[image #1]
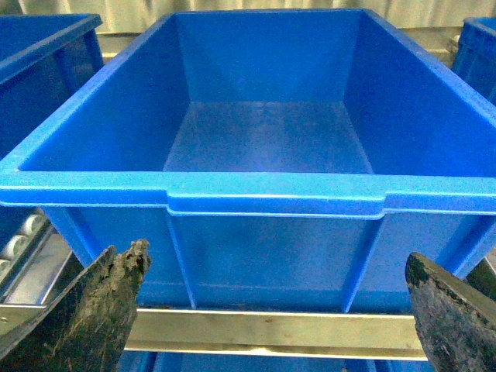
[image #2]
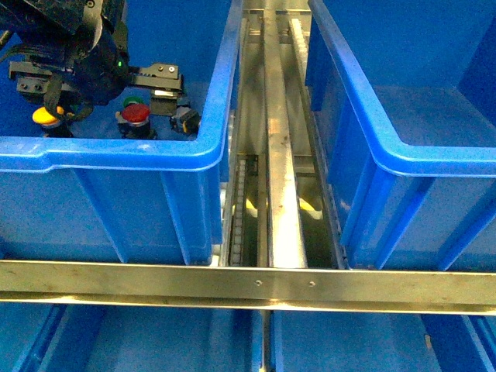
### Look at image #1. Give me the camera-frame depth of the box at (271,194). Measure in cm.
16.0 cm

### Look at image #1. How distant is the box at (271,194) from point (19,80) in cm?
40.6 cm

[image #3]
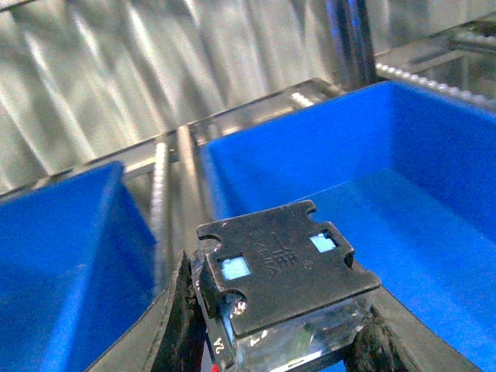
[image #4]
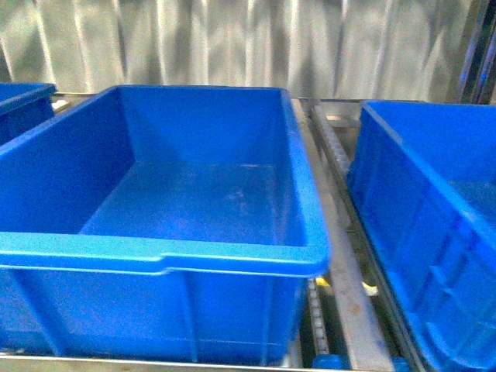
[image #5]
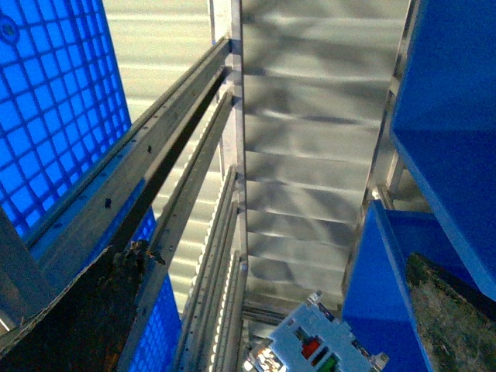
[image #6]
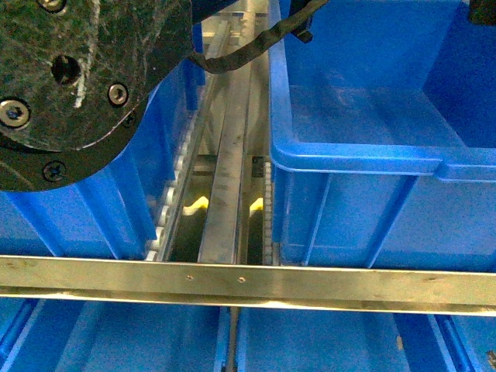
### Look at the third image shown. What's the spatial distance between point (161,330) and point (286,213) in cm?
4.6 cm

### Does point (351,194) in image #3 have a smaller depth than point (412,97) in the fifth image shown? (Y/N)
N

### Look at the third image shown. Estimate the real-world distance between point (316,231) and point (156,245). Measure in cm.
51.4 cm

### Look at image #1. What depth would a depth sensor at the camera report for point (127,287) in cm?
8.8 cm

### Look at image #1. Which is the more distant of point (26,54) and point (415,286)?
Point (26,54)

